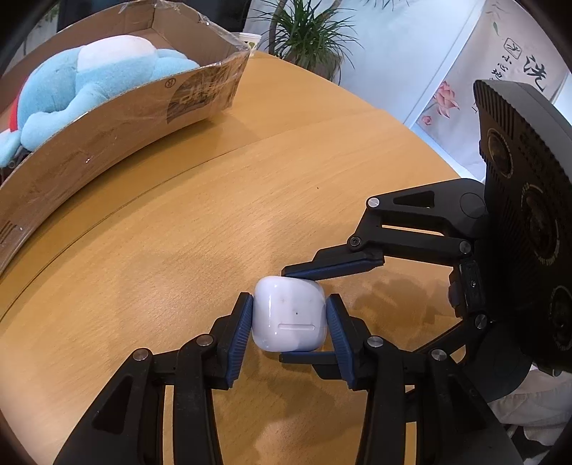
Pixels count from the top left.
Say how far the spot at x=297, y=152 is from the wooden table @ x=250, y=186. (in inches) 3.6in
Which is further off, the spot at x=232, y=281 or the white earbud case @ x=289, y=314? the spot at x=232, y=281
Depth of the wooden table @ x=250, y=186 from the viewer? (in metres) 0.214m
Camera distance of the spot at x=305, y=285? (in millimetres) 128mm
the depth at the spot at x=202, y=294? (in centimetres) 15.1cm
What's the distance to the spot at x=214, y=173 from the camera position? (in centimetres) 21.1cm
